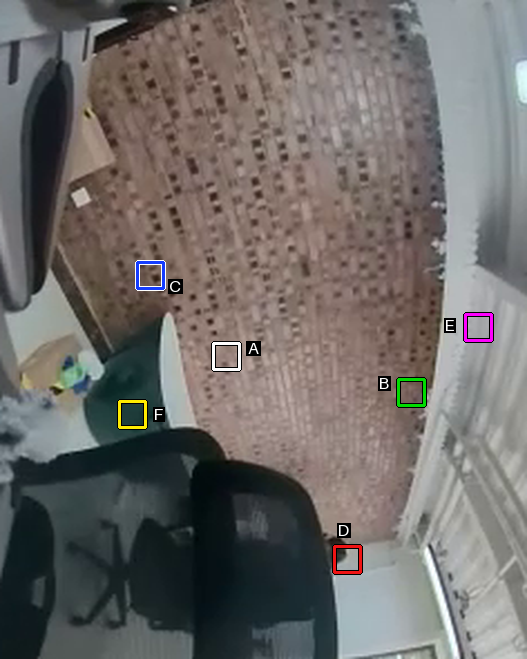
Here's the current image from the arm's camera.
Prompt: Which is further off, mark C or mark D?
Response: Mark D.

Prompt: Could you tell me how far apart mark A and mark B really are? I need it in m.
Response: 1.44 m.

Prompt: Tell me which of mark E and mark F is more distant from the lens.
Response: Mark E.

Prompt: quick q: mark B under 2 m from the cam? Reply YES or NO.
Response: NO.

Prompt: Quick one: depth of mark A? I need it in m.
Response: 2.24 m.

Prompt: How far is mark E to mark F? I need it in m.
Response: 2.36 m.

